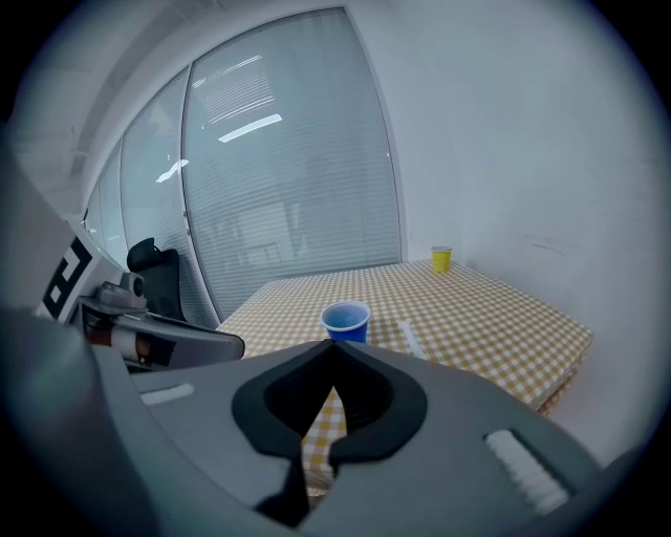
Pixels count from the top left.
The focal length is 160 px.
camera distance difference the spot at 339,184 vs the spot at 431,339 (m) = 0.372
the spot at 428,279/the cup at 346,319 closer to camera = cup at 346,319
distance from camera to the straw at 408,339 (m) = 0.244
distance from camera to the spot at 196,341 (m) = 0.093
depth reading for the spot at 394,328 (m) = 0.277
